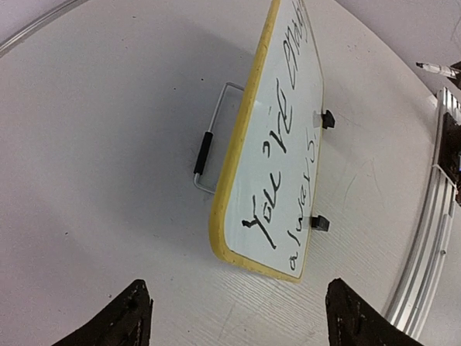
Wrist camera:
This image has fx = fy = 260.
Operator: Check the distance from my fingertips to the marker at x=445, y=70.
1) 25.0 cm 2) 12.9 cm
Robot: 1)
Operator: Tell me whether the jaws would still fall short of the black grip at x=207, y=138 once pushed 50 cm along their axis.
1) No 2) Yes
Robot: 1)
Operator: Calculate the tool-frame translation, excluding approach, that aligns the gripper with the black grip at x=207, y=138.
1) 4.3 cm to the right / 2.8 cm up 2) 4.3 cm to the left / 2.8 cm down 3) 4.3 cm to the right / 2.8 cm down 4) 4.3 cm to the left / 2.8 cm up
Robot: 2)
